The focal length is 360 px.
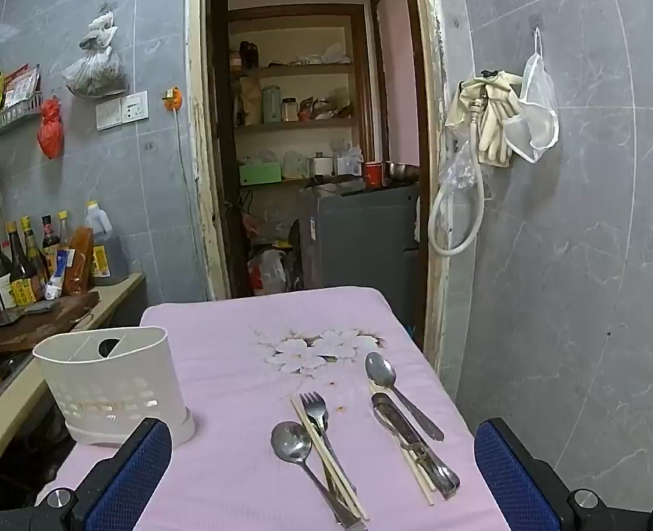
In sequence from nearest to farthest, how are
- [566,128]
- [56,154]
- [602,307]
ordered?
[602,307] → [566,128] → [56,154]

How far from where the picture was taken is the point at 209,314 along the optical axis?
66.6 cm

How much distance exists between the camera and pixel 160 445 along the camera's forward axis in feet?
0.290

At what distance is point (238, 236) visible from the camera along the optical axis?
6.100 feet

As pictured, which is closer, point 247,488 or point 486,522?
point 486,522

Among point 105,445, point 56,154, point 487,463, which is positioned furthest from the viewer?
point 56,154

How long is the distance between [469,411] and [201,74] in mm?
1437

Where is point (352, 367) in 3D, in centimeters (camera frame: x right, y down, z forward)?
(3.7, 14.2, 48.7)

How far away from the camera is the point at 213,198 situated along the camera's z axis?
102.3cm

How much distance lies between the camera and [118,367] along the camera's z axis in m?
0.306

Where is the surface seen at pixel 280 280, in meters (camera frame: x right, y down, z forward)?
(-0.261, 0.086, 2.017)

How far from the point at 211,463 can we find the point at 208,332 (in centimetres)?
31.4

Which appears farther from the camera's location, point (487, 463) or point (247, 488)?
point (247, 488)

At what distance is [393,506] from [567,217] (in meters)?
0.709

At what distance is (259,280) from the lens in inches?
77.95

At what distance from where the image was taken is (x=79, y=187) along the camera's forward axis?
89.6 cm

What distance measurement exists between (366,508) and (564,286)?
2.265 feet

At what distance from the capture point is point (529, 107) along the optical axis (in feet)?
2.083

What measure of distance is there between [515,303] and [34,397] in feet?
3.704

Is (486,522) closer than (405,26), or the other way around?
(486,522)

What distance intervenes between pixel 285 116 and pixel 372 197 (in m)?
1.080

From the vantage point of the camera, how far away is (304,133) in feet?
7.478

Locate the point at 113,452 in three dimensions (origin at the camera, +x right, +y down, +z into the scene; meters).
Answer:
(-0.253, 0.211, 0.323)
